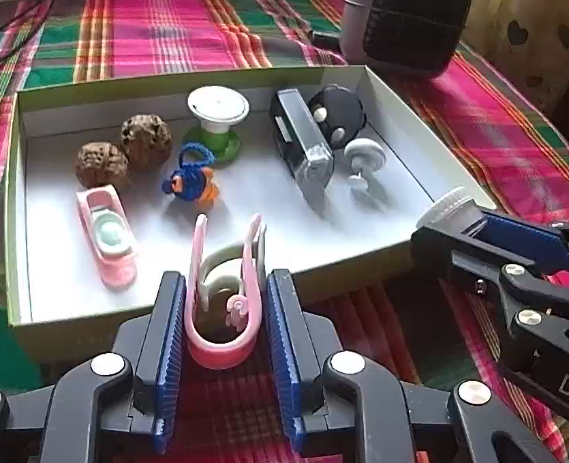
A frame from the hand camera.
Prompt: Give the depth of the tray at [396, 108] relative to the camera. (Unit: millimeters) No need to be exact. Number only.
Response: 272

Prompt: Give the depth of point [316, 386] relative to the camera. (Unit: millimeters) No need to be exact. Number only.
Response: 78

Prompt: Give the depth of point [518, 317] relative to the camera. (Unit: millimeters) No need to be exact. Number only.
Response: 100

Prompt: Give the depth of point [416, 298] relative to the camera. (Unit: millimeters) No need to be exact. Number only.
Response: 213

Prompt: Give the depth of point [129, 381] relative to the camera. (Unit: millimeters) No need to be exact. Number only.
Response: 75

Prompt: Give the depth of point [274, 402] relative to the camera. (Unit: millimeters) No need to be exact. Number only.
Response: 163

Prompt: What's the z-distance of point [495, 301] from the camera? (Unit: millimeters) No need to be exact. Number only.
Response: 126

